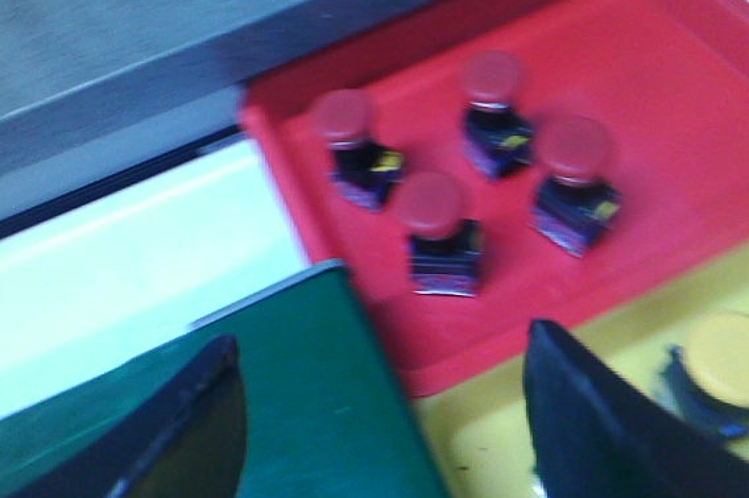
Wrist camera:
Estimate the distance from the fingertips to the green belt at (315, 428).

about 17.0cm

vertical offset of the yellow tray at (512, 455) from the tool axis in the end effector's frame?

15.7cm down

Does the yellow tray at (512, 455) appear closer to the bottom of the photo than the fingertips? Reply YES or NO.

YES

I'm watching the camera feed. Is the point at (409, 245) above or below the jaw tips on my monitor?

above

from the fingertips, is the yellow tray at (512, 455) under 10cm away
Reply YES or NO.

NO

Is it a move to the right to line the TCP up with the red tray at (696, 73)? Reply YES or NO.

YES

